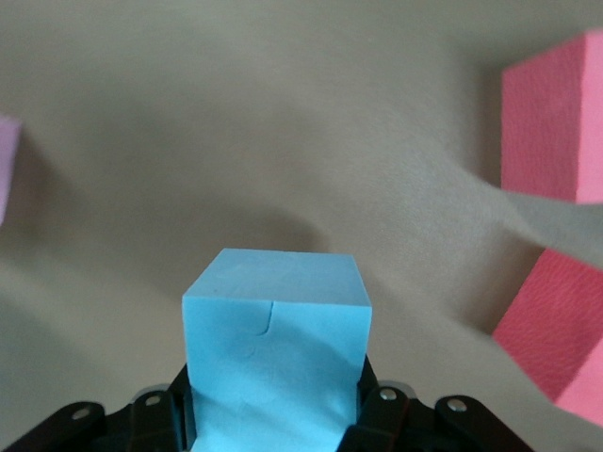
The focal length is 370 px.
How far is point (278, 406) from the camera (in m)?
0.117
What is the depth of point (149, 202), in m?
0.204
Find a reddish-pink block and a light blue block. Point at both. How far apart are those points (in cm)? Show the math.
Reddish-pink block: pixel (553, 89), depth: about 14.7 cm
Light blue block: pixel (277, 320), depth: about 11.1 cm
Difference across the image: about 13.9 cm
Depth difference = 14.7 - 11.1 = 3.6 cm
Total distance = sqrt(difference across the image^2 + depth difference^2) = sqrt(13.9^2 + 3.6^2) = 14.4 cm
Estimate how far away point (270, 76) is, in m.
0.188
